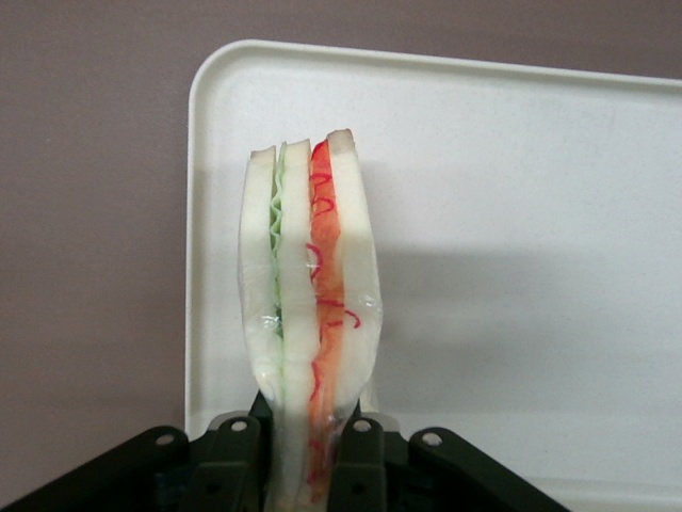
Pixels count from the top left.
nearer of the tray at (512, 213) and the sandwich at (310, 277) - the sandwich
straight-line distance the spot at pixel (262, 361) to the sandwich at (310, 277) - 2.9 cm
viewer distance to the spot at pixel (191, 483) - 8.7 cm
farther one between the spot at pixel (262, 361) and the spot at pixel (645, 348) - the spot at pixel (645, 348)
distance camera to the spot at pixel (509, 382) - 25.9 cm
